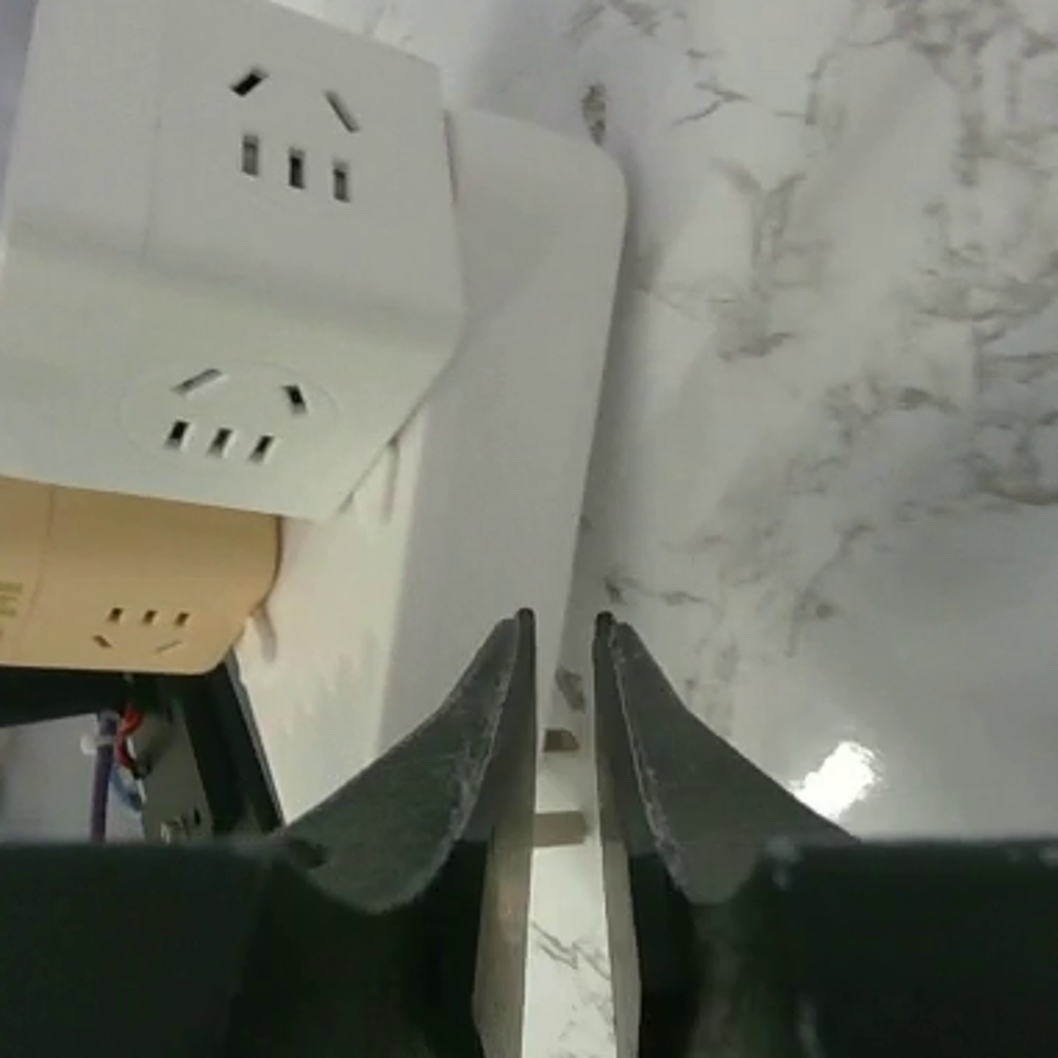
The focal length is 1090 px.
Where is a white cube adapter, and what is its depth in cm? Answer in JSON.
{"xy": [223, 312], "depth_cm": 13.0}
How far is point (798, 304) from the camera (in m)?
0.155
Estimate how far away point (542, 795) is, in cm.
21.3
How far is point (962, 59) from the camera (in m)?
0.132
